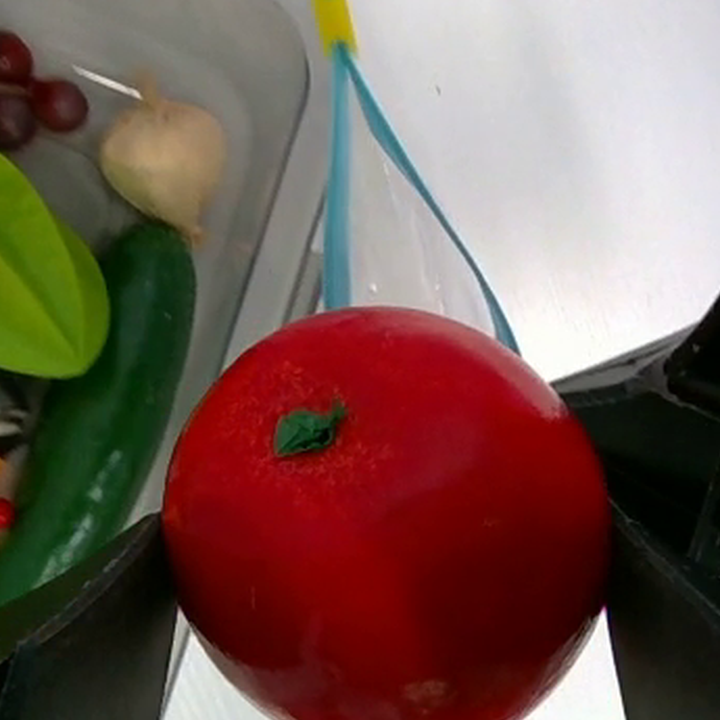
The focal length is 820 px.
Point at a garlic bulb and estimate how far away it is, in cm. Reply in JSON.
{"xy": [168, 151], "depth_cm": 28.9}
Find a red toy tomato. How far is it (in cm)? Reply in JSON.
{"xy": [387, 529], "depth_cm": 11.3}
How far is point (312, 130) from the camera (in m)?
0.265
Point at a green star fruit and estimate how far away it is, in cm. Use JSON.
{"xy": [1, 268], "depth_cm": 25.0}
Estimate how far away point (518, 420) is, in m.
0.123
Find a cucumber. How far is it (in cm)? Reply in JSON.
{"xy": [105, 414], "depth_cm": 28.7}
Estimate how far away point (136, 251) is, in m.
0.299
